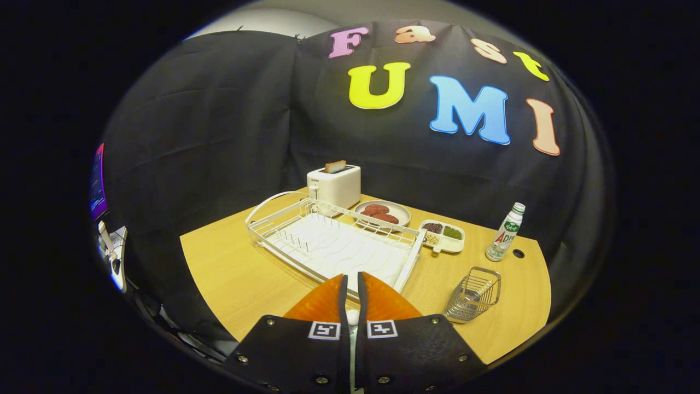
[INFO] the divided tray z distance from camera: 49 cm.
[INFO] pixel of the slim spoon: Not in the image.
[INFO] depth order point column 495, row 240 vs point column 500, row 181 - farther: Point column 500, row 181.
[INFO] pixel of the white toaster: column 334, row 185
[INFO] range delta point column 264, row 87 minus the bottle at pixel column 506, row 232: 35 cm.
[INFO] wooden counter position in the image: column 230, row 273
